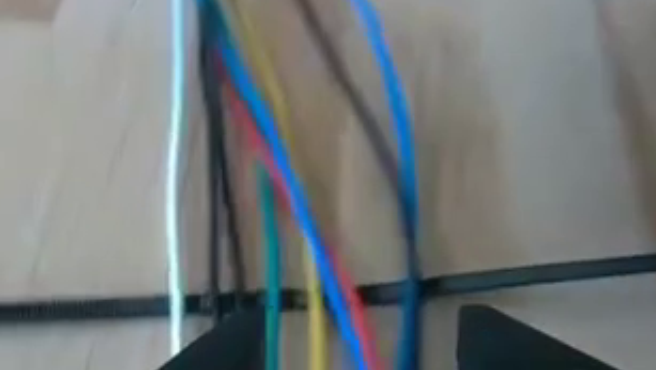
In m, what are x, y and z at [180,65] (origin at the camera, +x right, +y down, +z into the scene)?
(-0.043, -0.034, 0.200)

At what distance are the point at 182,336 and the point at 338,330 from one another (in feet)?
0.111

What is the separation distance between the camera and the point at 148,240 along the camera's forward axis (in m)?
0.161

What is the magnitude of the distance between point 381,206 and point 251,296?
41 mm

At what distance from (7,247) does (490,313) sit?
0.368ft

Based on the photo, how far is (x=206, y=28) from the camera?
211 millimetres

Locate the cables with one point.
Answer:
(280, 152)

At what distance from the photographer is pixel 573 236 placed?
0.174 meters

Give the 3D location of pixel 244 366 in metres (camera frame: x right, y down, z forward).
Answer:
(-0.010, 0.022, 0.081)

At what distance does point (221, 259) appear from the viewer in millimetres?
159

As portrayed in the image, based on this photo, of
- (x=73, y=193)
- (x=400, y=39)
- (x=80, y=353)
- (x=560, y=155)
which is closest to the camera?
(x=80, y=353)

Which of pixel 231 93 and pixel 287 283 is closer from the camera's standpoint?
pixel 287 283

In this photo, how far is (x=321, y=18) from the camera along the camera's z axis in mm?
219

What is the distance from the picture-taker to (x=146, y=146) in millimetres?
180

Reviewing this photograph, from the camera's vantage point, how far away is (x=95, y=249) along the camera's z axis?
0.158 m

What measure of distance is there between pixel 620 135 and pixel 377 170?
0.234ft

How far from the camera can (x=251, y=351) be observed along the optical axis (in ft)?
0.282

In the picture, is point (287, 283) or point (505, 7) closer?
point (287, 283)
